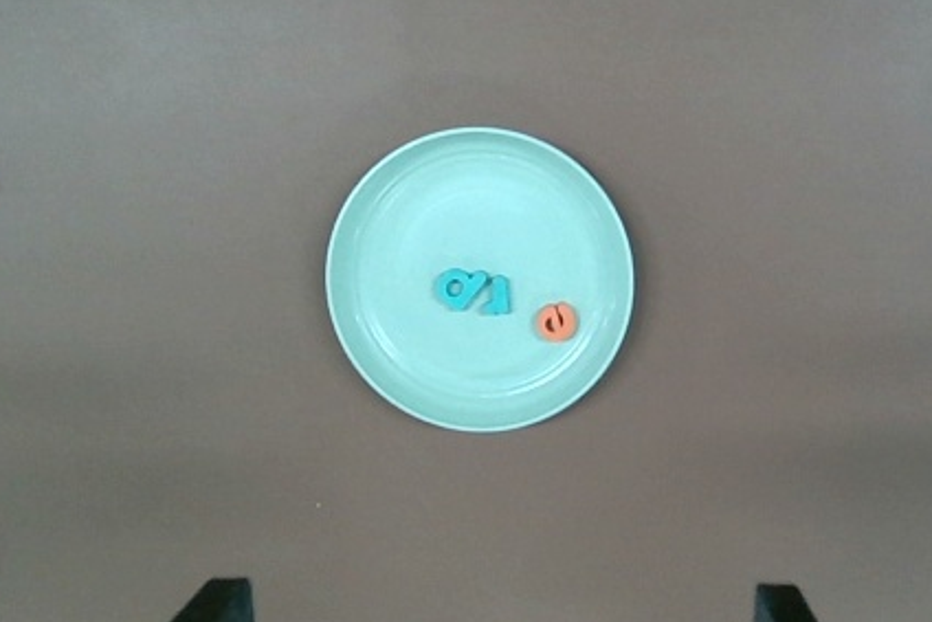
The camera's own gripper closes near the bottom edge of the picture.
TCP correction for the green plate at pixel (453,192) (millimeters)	left by 60, then up by 80
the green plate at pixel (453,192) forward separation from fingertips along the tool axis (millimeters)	407
